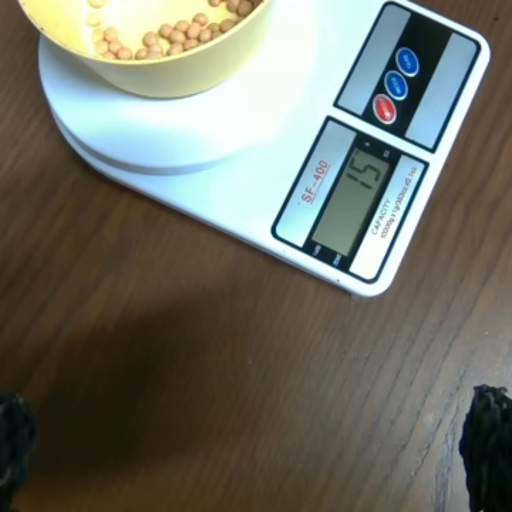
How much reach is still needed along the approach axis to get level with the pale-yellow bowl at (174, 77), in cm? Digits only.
13.6
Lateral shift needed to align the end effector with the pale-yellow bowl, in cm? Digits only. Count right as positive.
-3.2
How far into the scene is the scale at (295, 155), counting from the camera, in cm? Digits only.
22.6
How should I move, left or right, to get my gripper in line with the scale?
right
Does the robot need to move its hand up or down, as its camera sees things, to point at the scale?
up
